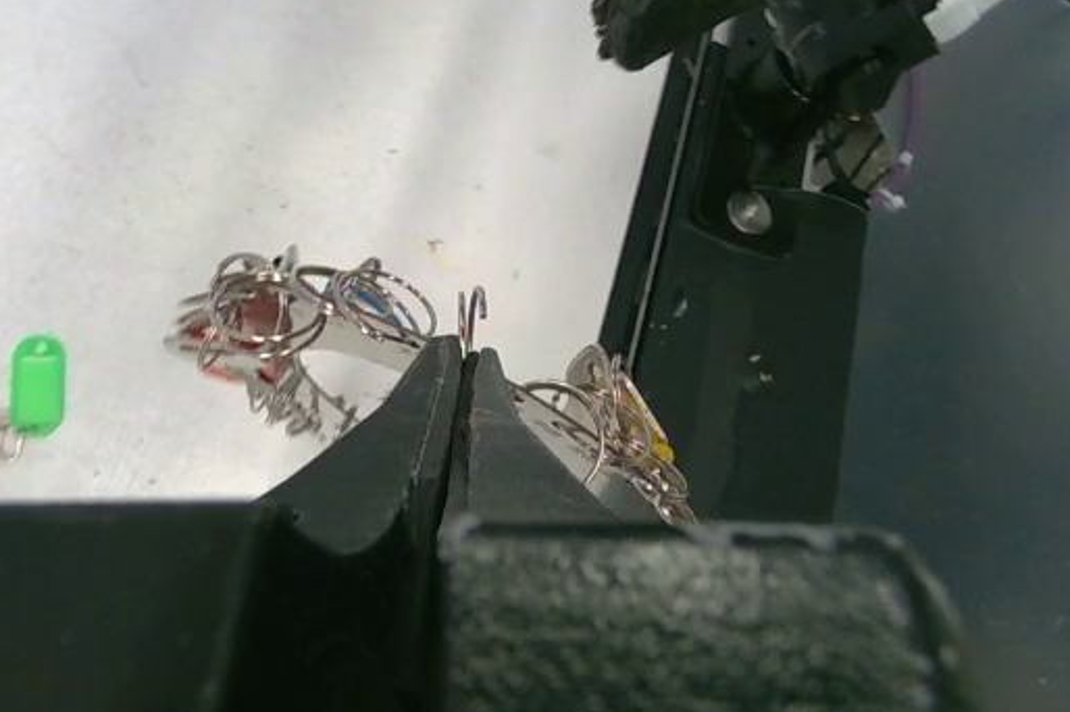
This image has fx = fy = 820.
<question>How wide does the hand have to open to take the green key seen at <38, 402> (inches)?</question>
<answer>1.0 inches.</answer>
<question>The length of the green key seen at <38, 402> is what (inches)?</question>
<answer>1.9 inches.</answer>
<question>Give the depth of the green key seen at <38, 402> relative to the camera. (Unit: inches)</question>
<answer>15.1 inches.</answer>
